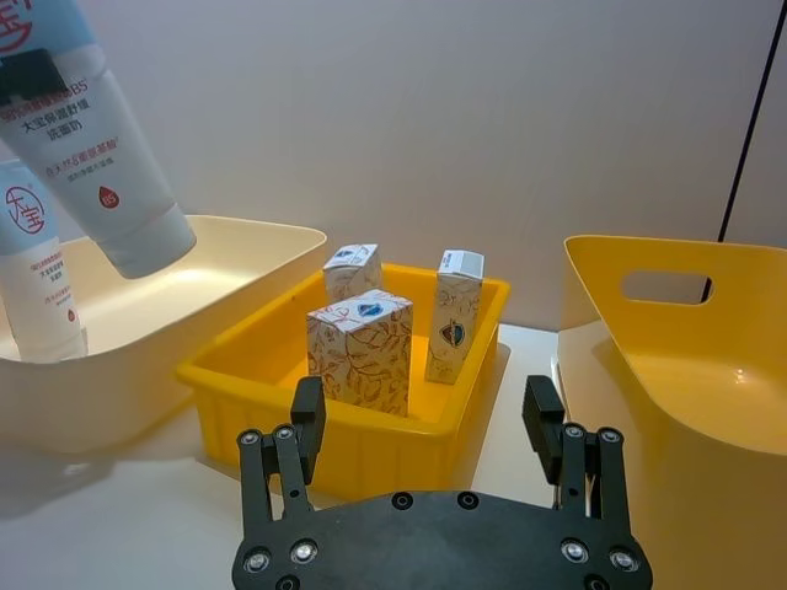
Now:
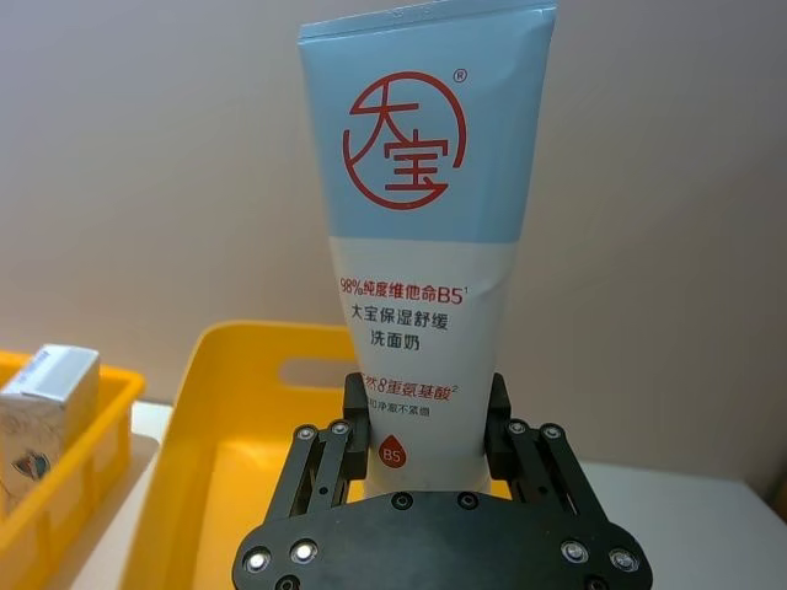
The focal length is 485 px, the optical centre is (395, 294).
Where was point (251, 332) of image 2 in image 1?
[600, 244]
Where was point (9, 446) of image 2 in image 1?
[439, 316]
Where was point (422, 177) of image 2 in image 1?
out of view
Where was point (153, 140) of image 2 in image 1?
[511, 86]
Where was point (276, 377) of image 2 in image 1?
[619, 290]
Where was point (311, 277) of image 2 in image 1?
[652, 195]
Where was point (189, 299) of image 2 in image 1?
[532, 225]
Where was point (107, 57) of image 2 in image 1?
[480, 22]
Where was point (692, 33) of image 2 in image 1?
out of view
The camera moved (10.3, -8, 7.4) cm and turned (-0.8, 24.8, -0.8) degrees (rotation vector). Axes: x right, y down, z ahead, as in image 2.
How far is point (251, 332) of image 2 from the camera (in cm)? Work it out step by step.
In image 1: (600, 244)
Lens distortion: small
With the camera's turn undone = (600, 244) rotated by (0.8, -24.8, 0.8) degrees = (380, 242)
Shift in x = 380 − 251 = 129 px
Pixels from centre = 380 − 395 = -15 px
Depth = (focal length × move right − pixels from centre × move ahead) ÷ shift = (485 × 10.3 − (-15) × 7.4) ÷ 129 = (4995.5 − (-111)) ÷ 129 = 5106.5 ÷ 129 = 39.6 cm
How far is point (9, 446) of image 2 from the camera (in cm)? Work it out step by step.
In image 1: (439, 316)
Lens distortion: small
With the camera's turn undone = (439, 316) rotated by (0.8, -24.8, 0.8) degrees = (222, 309)
Shift in x = 222 − 9 = 213 px
Pixels from centre = 222 − 395 = -173 px
Depth = (focal length × move right − pixels from centre × move ahead) ÷ shift = (485 × 10.3 − (-173) × 7.4) ÷ 213 = (4995.5 − (-1280.2)) ÷ 213 = 6275.7 ÷ 213 = 29.5 cm
